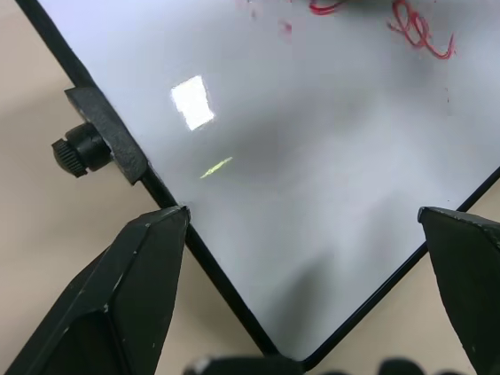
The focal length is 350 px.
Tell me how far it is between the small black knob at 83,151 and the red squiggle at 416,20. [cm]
roughly 14.9 centimetres
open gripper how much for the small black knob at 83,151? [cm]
roughly 1.3 centimetres
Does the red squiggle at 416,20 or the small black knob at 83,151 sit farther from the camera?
the red squiggle
